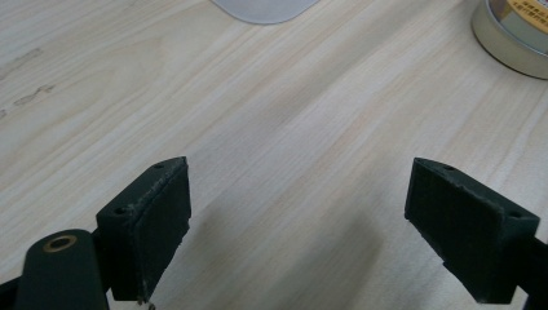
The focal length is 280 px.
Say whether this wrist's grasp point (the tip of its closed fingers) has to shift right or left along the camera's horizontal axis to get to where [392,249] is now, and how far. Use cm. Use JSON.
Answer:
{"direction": "right", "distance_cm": 3.8}

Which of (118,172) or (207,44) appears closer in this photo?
(118,172)

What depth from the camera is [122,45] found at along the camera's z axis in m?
0.152

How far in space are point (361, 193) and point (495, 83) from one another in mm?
100

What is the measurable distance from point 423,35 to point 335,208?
0.384ft

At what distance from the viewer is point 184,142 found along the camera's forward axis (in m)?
0.129

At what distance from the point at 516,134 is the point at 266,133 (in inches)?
4.77

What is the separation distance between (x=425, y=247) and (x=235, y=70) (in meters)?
0.120

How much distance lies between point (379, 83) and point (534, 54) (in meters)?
0.075

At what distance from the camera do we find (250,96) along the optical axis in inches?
5.53

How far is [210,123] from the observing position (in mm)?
134

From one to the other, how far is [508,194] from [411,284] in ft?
0.204

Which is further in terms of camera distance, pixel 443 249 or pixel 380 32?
pixel 380 32

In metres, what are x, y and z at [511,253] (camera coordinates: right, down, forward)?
(0.053, 0.022, 0.062)

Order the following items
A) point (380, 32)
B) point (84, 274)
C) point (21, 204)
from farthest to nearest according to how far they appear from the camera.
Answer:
point (380, 32) > point (21, 204) > point (84, 274)

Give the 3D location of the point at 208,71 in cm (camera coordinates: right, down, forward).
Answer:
(-3.4, -4.4, 14.6)

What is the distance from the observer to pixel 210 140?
130mm

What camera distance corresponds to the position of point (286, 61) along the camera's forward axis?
0.150m

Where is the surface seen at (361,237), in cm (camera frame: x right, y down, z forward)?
(3.6, 3.3, 11.4)

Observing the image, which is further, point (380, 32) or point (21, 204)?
point (380, 32)

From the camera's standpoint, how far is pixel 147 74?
0.144 metres

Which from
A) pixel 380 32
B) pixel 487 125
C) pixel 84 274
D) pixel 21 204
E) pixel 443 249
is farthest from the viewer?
pixel 380 32

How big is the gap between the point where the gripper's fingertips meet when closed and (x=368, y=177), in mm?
35

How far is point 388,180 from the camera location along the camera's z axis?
0.409 ft

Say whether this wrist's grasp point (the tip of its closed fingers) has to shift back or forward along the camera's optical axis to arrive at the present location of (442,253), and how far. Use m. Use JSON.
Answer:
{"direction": "back", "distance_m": 0.034}

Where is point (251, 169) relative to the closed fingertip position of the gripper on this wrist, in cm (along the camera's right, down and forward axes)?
(-2.0, -0.1, 1.1)

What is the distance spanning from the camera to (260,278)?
0.353 ft
